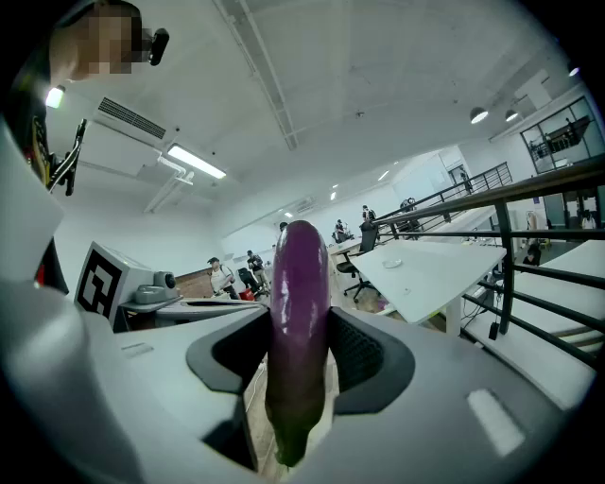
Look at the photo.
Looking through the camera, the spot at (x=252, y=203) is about 11.8 ft away.
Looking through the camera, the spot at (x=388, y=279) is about 2.4 ft away.
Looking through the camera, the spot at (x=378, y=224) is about 6.7 ft away.
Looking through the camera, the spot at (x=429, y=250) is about 2.7 ft away.
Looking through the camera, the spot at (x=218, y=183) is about 10.6 ft away.
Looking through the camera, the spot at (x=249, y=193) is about 11.8 ft away.
